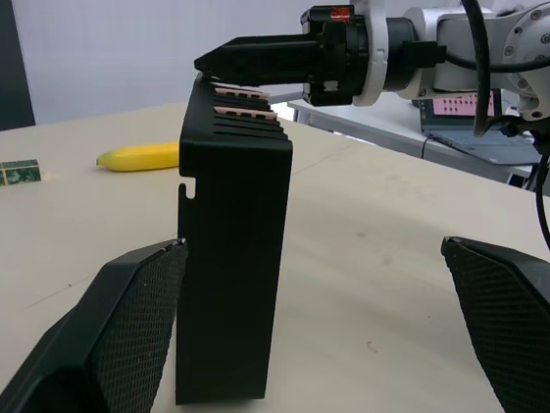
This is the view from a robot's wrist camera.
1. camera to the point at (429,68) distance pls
26.0 centimetres
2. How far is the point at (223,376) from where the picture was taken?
20.8 centimetres
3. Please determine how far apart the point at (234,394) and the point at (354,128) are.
98.1 centimetres
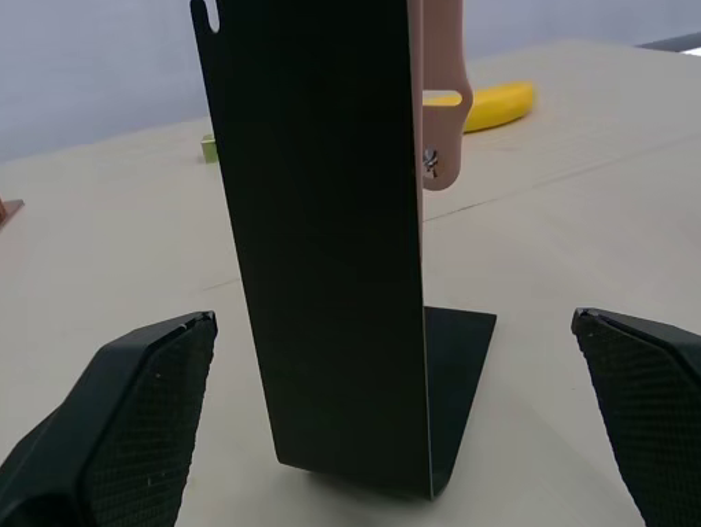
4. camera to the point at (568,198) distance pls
35.8 centimetres
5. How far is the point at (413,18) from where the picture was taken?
9.7 centimetres
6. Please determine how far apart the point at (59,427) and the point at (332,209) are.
7.1 centimetres
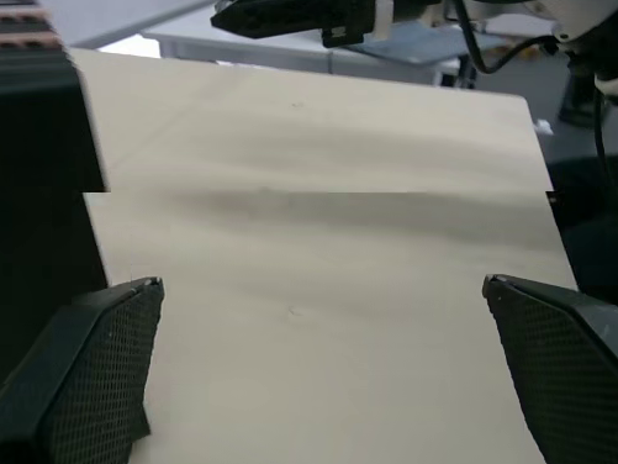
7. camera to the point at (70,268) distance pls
14.1 centimetres
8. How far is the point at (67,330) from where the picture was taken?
6.8 centimetres
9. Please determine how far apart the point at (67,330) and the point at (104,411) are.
1.3 centimetres
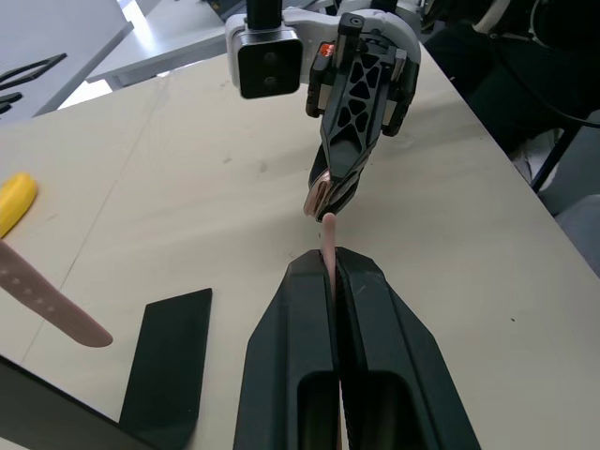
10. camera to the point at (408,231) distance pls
26.8 centimetres
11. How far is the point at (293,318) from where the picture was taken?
6.6 centimetres
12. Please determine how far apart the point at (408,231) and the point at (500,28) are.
17.7 centimetres
